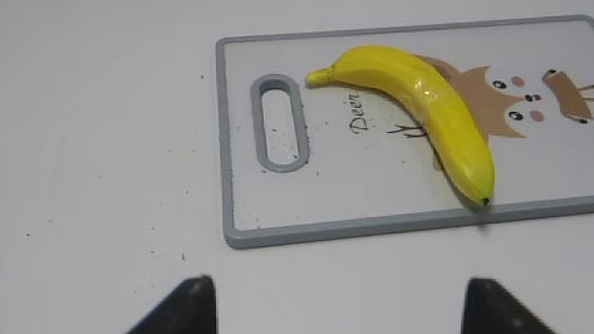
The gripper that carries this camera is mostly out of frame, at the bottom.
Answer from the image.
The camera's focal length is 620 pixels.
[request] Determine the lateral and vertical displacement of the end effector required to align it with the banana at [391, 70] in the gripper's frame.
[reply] Move 1.8 in to the right and 1.5 in down.
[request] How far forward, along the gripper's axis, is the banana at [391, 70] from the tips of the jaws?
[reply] Around 14.7 in to go.
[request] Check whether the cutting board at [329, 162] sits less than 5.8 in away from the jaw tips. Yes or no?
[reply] no
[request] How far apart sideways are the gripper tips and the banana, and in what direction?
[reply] Estimate: 1.8 in to the right.
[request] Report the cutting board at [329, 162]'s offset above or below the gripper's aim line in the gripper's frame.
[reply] It's 3.7 in down.
